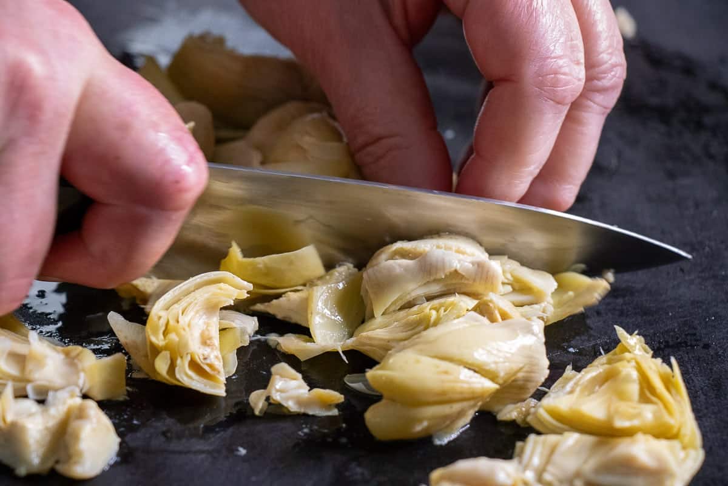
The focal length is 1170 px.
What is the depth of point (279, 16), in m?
0.430
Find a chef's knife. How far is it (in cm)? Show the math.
Location: (377, 225)
Edges: (62, 203), (687, 256)
Apparent size = √((687 - 62)² + (256 - 203)²) = 627 px
Real size ≈ 19.7 cm
Depth = focal length · real size / apparent size = 1170 · 19.7 / 627 = 36.8 cm
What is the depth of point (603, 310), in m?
0.378
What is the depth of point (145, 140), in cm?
29.3
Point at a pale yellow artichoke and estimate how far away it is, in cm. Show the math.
Location: (455, 376)
Edges: (364, 414), (542, 339)
Apparent size = √((542 - 364)² + (414 - 339)²) = 193 px
Real size ≈ 5.2 cm
Depth = focal length · real size / apparent size = 1170 · 5.2 / 193 = 31.5 cm
